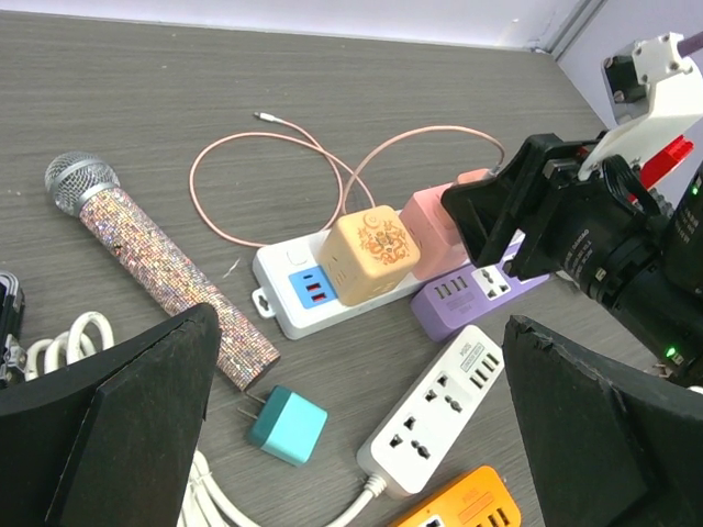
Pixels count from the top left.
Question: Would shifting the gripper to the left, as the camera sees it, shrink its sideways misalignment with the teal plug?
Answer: yes

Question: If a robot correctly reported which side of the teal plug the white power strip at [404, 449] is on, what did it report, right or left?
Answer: right

